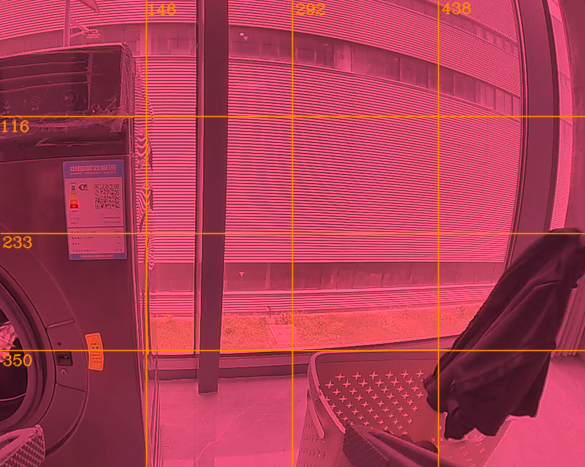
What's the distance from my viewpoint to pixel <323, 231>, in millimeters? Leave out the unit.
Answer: 1159
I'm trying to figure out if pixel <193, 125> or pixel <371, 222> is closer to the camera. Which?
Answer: pixel <193, 125>
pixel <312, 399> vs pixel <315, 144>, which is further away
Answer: pixel <315, 144>
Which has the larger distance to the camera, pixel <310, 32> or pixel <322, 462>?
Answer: pixel <310, 32>
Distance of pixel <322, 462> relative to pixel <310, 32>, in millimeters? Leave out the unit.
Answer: 1169
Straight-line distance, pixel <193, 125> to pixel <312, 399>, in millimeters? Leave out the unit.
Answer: 799
